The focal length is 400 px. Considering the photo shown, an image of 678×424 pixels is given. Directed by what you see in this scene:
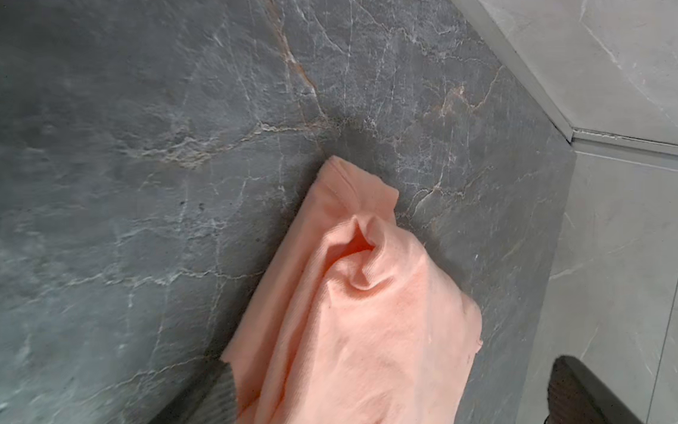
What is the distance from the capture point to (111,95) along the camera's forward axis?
4.74 inches

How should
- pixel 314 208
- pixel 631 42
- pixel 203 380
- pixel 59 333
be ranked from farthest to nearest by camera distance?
1. pixel 631 42
2. pixel 314 208
3. pixel 59 333
4. pixel 203 380

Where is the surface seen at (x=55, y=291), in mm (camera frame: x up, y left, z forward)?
(-19, 77, 126)

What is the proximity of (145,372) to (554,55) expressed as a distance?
41.4 cm

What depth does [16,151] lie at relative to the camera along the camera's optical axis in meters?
0.11

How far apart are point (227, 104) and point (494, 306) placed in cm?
39.0

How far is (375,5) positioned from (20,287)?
0.16 metres

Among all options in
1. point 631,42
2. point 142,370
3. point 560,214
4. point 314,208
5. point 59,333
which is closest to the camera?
point 59,333

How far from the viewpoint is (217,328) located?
0.559 ft

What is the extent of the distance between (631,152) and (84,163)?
75.4 cm

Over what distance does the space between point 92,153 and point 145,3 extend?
43 mm

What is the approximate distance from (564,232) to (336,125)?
0.65 metres

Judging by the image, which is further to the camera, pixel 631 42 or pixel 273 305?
pixel 631 42

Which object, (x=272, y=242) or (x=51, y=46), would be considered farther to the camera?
(x=272, y=242)

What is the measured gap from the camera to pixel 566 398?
8.0cm

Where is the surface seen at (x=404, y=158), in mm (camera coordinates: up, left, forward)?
(31, -41, 236)

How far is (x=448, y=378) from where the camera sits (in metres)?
0.29

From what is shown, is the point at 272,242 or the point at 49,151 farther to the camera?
the point at 272,242

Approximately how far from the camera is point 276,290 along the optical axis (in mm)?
171

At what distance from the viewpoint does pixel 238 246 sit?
0.546 feet

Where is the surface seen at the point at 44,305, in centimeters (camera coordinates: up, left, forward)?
(-2.2, 7.9, 12.5)

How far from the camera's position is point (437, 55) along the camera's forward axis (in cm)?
23.4

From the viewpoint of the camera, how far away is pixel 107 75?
0.12 metres
